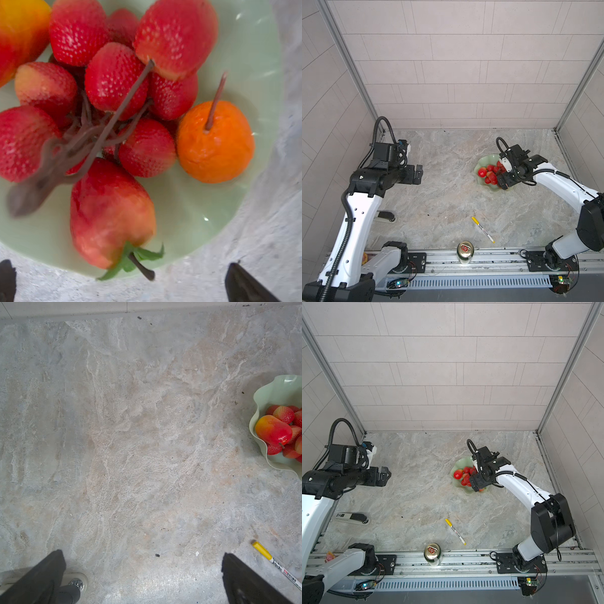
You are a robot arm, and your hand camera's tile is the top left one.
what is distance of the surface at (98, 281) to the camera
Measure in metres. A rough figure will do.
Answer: ~0.20 m
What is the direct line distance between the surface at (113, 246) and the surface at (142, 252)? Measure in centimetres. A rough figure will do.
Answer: ~2 cm
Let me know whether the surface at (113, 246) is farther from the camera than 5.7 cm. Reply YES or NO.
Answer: YES
